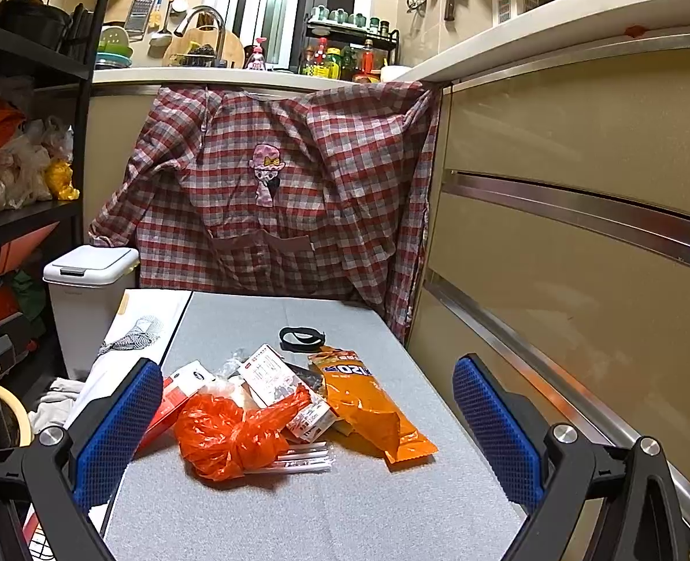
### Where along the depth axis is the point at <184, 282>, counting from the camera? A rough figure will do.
Close to 882 mm.

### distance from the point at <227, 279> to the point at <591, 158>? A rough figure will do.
Straight line: 872 mm.

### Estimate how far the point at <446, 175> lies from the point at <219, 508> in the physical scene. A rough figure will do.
I'd say 567 mm.

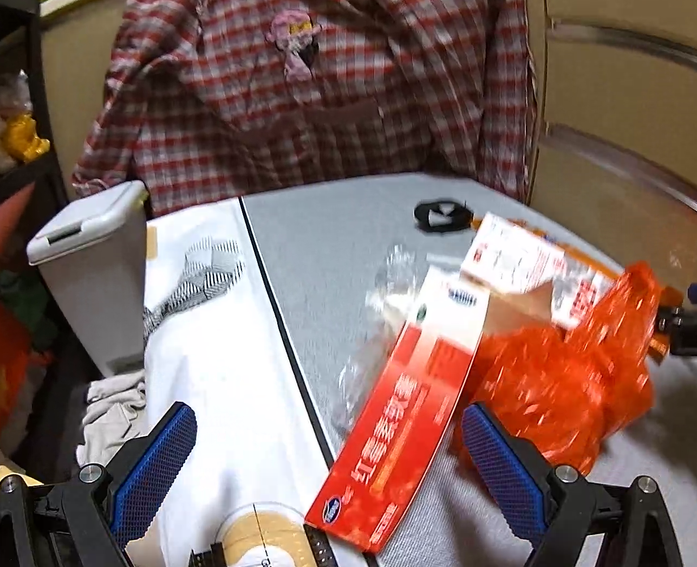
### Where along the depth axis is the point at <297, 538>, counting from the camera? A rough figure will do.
Close to 113 mm.

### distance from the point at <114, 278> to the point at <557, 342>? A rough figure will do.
Straight line: 550 mm.

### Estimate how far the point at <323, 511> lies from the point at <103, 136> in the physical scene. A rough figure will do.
I'd say 681 mm.

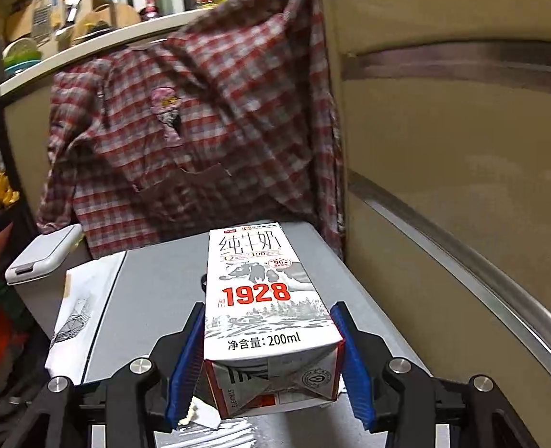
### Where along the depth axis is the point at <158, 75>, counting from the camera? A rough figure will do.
Close to 601 mm.

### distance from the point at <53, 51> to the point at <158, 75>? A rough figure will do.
Straight line: 936 mm.

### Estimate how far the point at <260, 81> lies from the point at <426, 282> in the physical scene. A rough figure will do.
I'd say 390 mm.

